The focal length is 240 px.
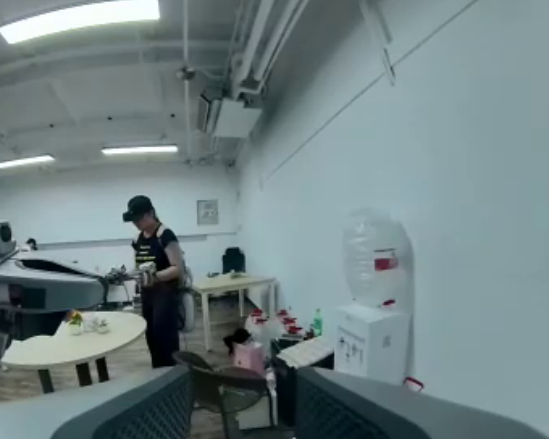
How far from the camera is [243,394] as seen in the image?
3.718ft

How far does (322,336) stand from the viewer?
5.462ft

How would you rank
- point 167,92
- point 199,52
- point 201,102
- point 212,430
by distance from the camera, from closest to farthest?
point 212,430 < point 199,52 < point 201,102 < point 167,92

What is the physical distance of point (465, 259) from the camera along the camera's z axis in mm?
895

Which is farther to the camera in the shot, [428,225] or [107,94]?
[107,94]

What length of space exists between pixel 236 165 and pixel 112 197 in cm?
272.8

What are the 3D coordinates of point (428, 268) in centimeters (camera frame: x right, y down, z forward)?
(74.7, 21.8, 108.0)

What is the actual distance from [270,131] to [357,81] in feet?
6.071

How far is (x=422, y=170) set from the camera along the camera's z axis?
3.675 ft

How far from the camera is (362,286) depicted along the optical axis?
1.223 metres

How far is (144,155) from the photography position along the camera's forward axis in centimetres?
445.6

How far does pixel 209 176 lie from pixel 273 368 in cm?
439.9

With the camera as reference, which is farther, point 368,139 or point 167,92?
point 167,92

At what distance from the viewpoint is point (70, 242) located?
13.326 feet

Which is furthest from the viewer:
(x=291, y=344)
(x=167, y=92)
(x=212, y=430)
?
(x=167, y=92)

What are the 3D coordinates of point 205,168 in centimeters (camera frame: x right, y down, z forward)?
(-146.2, -112.1, 514.6)

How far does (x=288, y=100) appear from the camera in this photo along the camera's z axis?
8.665 ft

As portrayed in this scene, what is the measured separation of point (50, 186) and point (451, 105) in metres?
6.203

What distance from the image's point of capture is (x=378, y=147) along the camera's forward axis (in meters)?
1.405

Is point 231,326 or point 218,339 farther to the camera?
point 231,326

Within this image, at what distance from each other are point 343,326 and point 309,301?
105.2 centimetres

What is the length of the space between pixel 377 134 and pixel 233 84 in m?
1.762

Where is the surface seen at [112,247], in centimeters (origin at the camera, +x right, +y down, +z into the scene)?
(-333.4, 52.0, 437.0)
